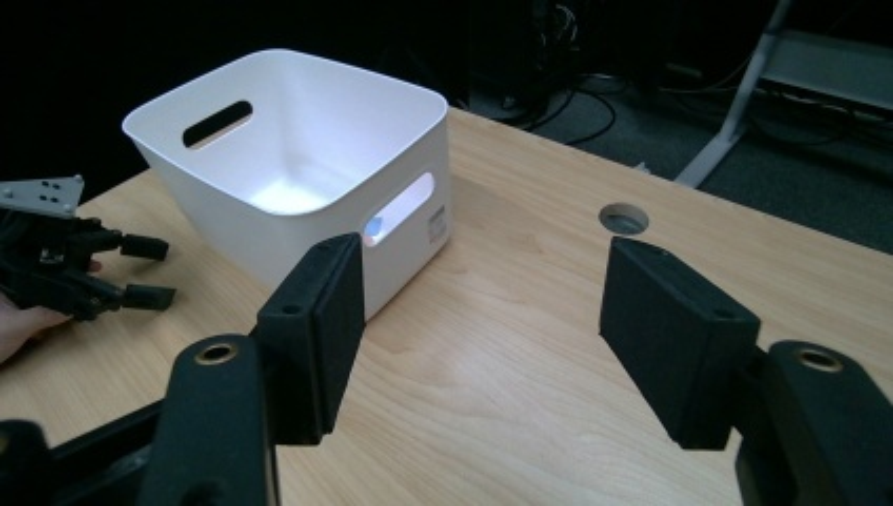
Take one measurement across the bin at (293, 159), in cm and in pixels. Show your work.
True span ≈ 30.2 cm
Opposite edges: (129, 114), (451, 222)
Span in the image = √((451 − 129)² + (222 − 114)²) = 340 px
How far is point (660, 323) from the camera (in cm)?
8.1
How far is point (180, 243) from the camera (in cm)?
50.0
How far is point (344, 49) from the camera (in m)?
1.22
